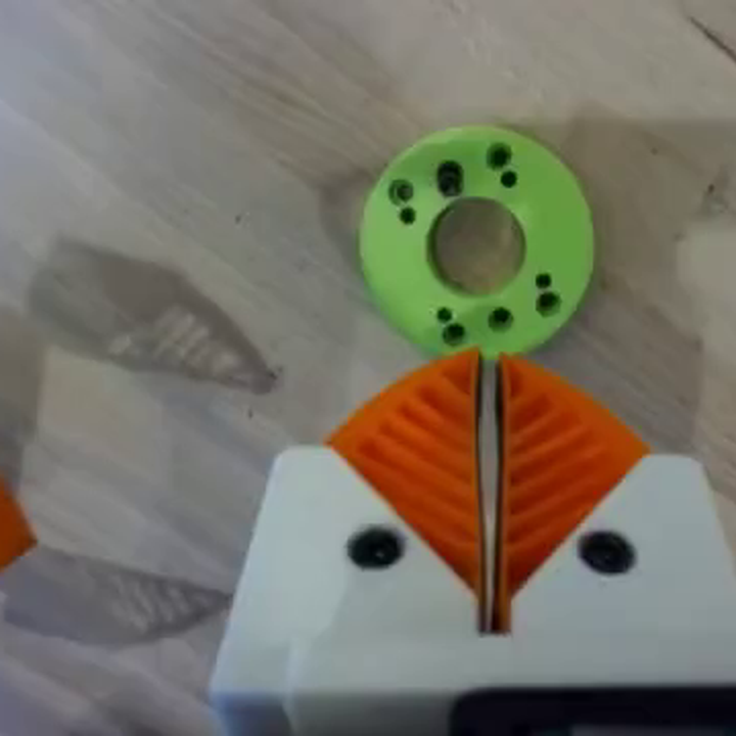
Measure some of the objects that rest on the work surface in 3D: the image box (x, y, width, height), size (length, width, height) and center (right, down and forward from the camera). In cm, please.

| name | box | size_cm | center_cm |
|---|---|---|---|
| green plastic ring | [360, 127, 233, 231] | [8.6, 8.2, 2.0] | [4.2, -4.8, 28.4] |

